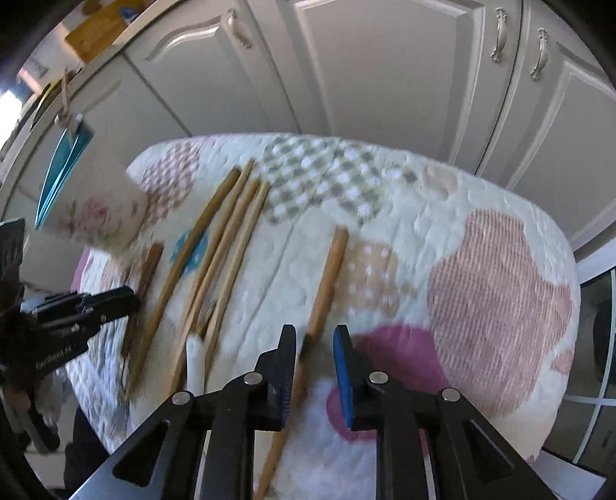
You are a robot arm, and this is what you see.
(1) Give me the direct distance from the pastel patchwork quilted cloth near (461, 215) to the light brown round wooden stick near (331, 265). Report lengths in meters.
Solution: 0.095 meters
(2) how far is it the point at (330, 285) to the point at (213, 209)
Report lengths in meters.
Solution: 0.118 meters
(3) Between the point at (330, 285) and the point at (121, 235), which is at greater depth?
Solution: The point at (121, 235)
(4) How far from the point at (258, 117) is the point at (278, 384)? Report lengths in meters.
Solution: 0.657 meters
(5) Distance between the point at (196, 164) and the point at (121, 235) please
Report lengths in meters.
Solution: 0.114 meters
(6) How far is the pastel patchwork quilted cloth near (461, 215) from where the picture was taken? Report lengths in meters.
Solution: 0.132 meters
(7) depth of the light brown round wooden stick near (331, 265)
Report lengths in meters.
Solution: 0.142 meters
